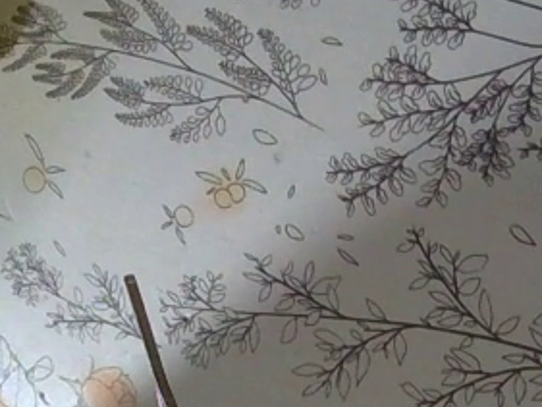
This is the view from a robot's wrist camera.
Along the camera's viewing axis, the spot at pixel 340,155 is 17.4 cm out.
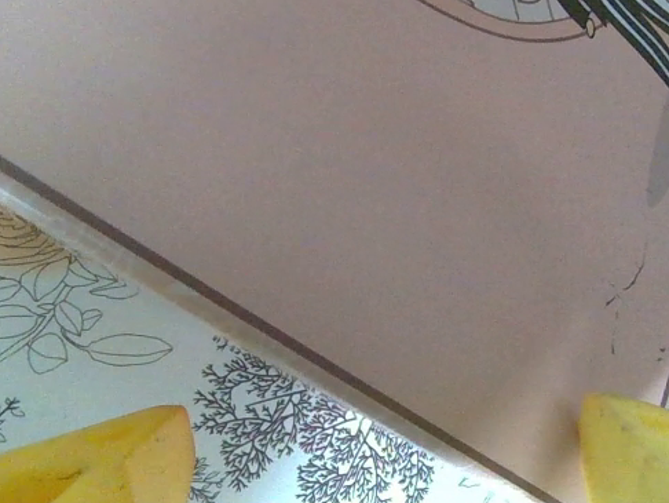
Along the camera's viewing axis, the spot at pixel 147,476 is 8.2 cm out.
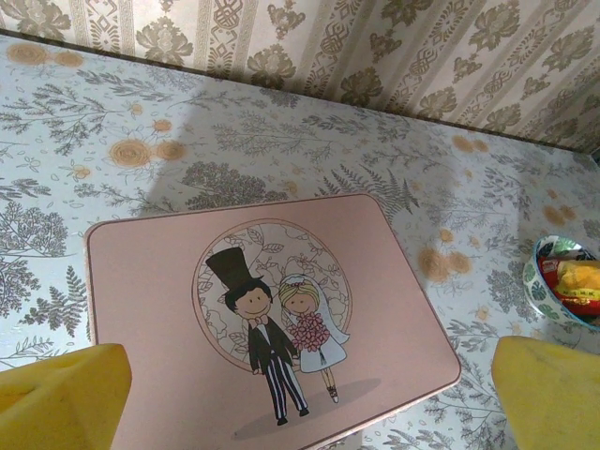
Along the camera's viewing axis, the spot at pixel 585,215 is 60.7 cm out.
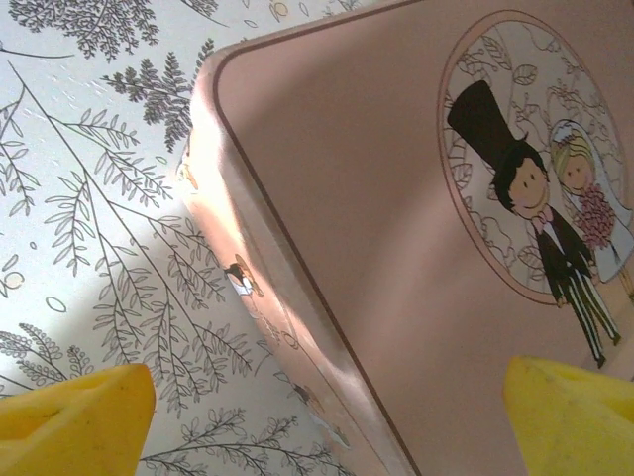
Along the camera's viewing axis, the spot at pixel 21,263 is 14.4 cm out.
